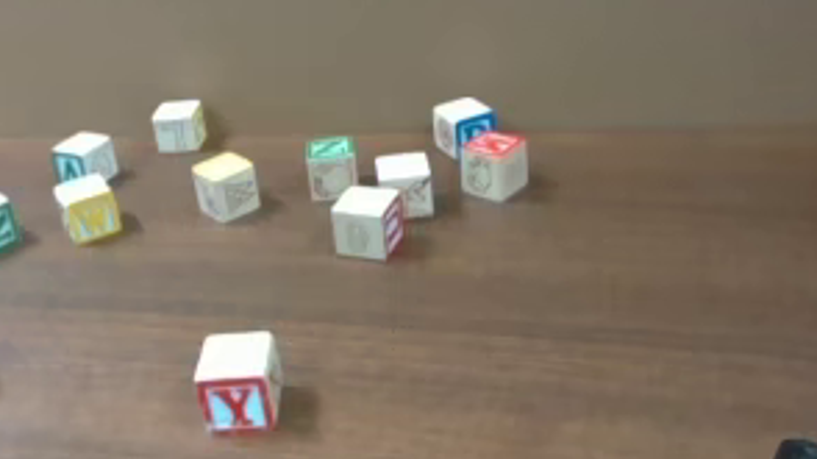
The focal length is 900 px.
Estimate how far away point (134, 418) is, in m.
0.403
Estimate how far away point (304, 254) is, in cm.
51.6
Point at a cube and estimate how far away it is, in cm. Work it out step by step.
Location: (240, 360)
Edges: (238, 335), (238, 432)
Size in pixels = 432 - 335 = 97 px
Physical size: about 4.1 cm
Depth = focal length * physical size / size in pixels = 900 * 4.1 / 97 = 38.0 cm
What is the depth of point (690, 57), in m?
0.582
